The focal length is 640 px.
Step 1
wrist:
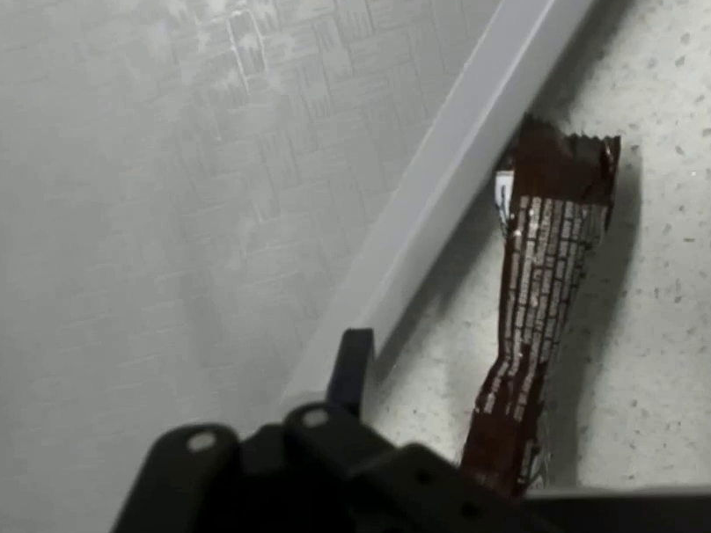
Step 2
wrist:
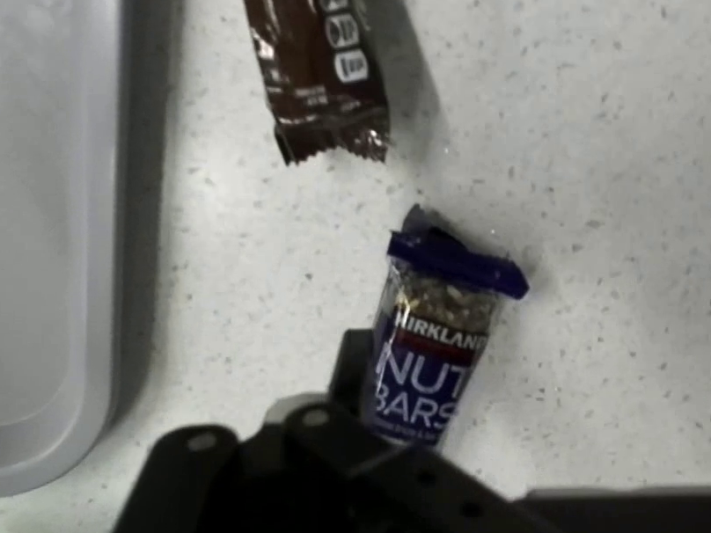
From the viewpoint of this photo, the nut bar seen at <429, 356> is 0.201 m away.
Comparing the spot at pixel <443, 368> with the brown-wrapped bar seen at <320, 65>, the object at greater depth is the spot at pixel <443, 368>.
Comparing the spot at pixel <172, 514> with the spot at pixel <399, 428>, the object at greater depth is the spot at pixel <399, 428>.
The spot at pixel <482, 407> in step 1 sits 0.178 m from the camera.
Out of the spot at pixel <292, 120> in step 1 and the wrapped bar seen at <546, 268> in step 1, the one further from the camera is the spot at pixel <292, 120> in step 1.
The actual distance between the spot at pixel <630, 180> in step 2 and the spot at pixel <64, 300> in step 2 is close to 0.187 m.
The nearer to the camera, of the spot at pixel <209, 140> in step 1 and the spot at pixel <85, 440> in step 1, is the spot at pixel <209, 140> in step 1.
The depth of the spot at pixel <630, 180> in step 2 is 0.194 m.
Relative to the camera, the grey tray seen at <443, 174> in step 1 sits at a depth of 0.171 m.
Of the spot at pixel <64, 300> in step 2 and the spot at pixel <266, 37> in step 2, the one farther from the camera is the spot at pixel <64, 300> in step 2.
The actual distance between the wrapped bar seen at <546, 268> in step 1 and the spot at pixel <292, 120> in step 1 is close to 0.083 m.
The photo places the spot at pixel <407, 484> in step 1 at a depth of 0.087 m.
